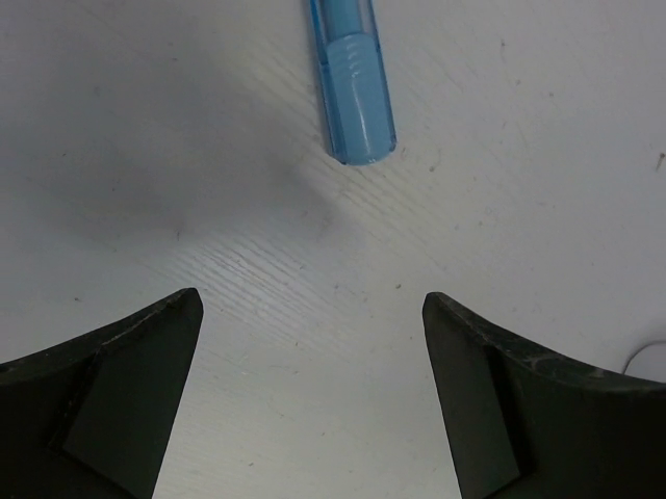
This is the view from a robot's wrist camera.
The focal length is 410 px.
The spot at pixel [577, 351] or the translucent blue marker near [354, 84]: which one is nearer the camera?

the translucent blue marker near [354, 84]

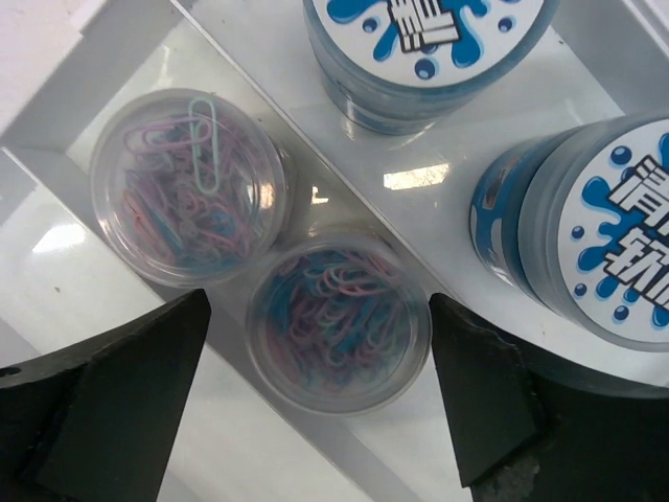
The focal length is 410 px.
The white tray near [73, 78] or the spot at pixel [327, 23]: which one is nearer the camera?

the spot at pixel [327, 23]

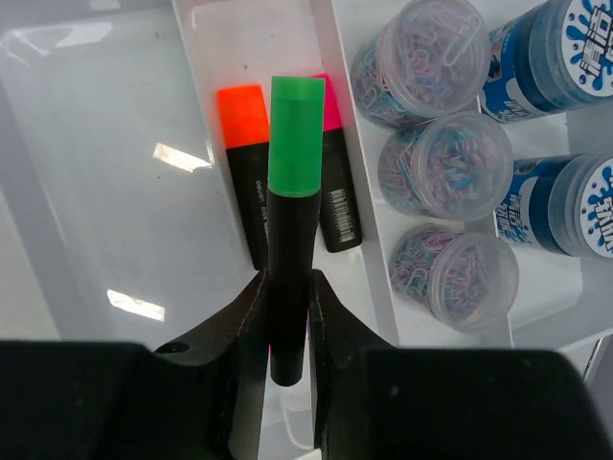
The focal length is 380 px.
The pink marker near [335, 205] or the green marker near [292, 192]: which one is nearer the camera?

the green marker

